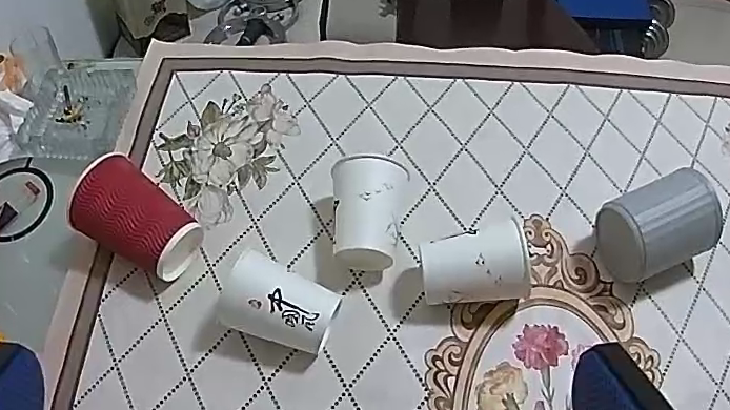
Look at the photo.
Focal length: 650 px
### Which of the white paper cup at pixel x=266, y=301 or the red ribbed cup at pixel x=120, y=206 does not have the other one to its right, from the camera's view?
The white paper cup

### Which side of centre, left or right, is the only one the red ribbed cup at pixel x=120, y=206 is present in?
Left

